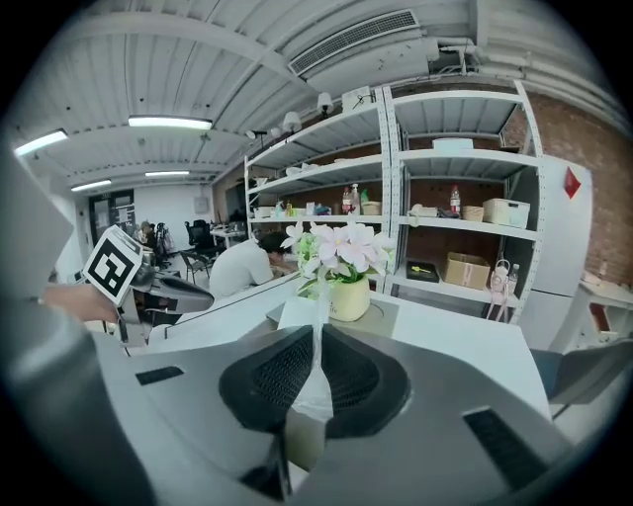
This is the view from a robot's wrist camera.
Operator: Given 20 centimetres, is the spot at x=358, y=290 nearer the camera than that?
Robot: No.
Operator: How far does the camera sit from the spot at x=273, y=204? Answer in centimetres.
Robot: Roughly 246.0 centimetres from the viewpoint.
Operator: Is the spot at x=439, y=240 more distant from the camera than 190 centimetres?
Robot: No.
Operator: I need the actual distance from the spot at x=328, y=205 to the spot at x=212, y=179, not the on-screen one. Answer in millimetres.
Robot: Looks like 5343 millimetres.
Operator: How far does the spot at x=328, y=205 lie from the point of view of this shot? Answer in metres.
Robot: Maybe 1.950 metres.
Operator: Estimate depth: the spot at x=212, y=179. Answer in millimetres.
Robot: The camera is 4618 millimetres from the spot at x=212, y=179.
